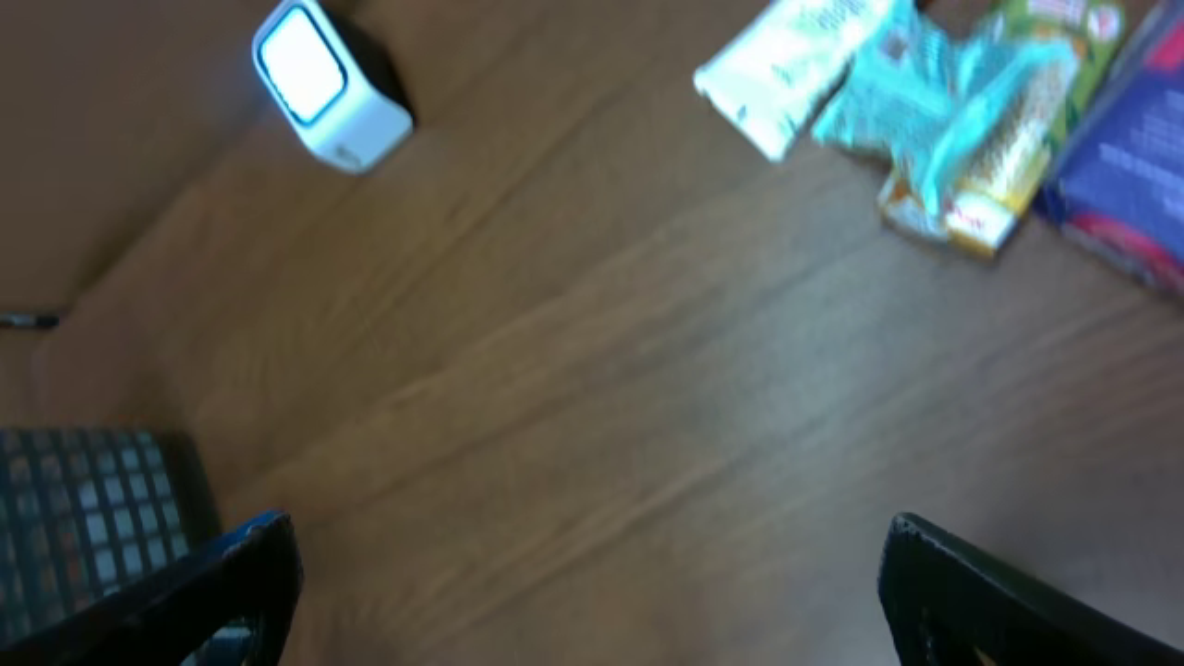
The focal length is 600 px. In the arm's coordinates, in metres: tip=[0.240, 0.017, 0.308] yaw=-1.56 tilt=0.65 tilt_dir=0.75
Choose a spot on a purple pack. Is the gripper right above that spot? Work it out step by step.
Purple pack: at (1112, 193)
Where the gripper would land: (819, 404)
Offset right in the picture ≈ 0.134 m
Offset up in the picture ≈ 0.106 m
Picture right, in the arm's axes = (cos(yaw), sin(yaw)) = (cos(-1.56), sin(-1.56)) = (0.011, -1.000)
Picture up, in the arm's axes = (-sin(yaw), cos(yaw)) = (1.000, 0.011)
Move = offset right × picture right + offset up × picture up = 0.134 × (0.011, -1.000) + 0.106 × (1.000, 0.011) = (0.107, -0.133) m
New position = tip + move = (0.240, 0.017) + (0.107, -0.133) = (0.347, -0.116) m
Distance to move = √(0.107² + (-0.133)²) = 0.171 m
Lined up (within 0.02 m)? 0.171 ≥ 0.02, so no
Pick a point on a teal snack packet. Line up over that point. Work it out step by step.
Teal snack packet: at (914, 111)
Where the gripper would land: (819, 404)
Offset right in the picture ≈ 0.055 m
Offset up in the picture ≈ 0.158 m
Picture right, in the arm's axes = (cos(yaw), sin(yaw)) = (cos(-1.56), sin(-1.56)) = (0.011, -1.000)
Picture up, in the arm's axes = (-sin(yaw), cos(yaw)) = (1.000, 0.011)
Move = offset right × picture right + offset up × picture up = 0.055 × (0.011, -1.000) + 0.158 × (1.000, 0.011) = (0.159, -0.053) m
New position = tip + move = (0.240, 0.017) + (0.159, -0.053) = (0.399, -0.036) m
Distance to move = √(0.159² + (-0.053)²) = 0.168 m
Lined up to begin with (within 0.02 m)? 0.168 ≥ 0.02, so no
